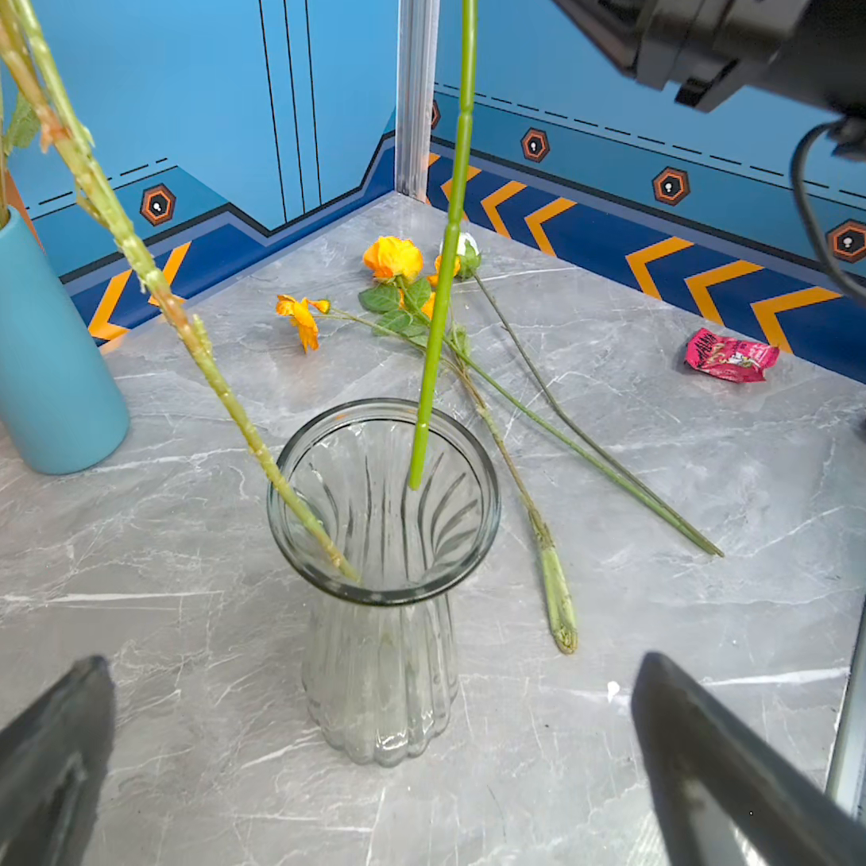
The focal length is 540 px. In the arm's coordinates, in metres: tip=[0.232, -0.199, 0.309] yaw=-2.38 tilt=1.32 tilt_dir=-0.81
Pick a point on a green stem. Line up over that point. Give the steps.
Green stem: at (555, 589)
Going straight down, the gripper lands: below the picture
Gap right in the picture ~ 0.146 m
Gap up in the picture ~ 0.173 m
Picture right, in the arm's axes = (cos(yaw), sin(yaw)) = (cos(-2.38), sin(-2.38)) = (-0.724, -0.690)
Picture up, in the arm's axes = (-sin(yaw), cos(yaw)) = (0.690, -0.724)
Move = gap right * picture right + gap up * picture up = 0.146 * (-0.724, -0.690) + 0.173 * (0.690, -0.724) = (0.014, -0.226) m
Goal = tip + move = (0.232, -0.199) + (0.014, -0.226) = (0.246, -0.425) m
Length of the move = sqrt(0.014**2 + (-0.226)**2) = 0.226 m
Lined up already (within 0.02 m)? 0.226 >= 0.02, so no
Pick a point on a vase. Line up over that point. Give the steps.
Vase: at (9, 315)
Going straight down, the gripper lands: below the picture
Gap right in the picture ~ -0.263 m
Gap up in the picture ~ 0.291 m
Picture right, in the arm's axes = (cos(yaw), sin(yaw)) = (cos(-2.38), sin(-2.38)) = (-0.724, -0.690)
Picture up, in the arm's axes = (-sin(yaw), cos(yaw)) = (0.690, -0.724)
Move = gap right * picture right + gap up * picture up = -0.263 * (-0.724, -0.690) + 0.291 * (0.690, -0.724) = (0.391, -0.029) m
Goal = tip + move = (0.232, -0.199) + (0.391, -0.029) = (0.623, -0.228) m
Length of the move = sqrt(0.391**2 + (-0.029)**2) = 0.392 m
Lined up already (within 0.02 m)? 0.392 >= 0.02, so no
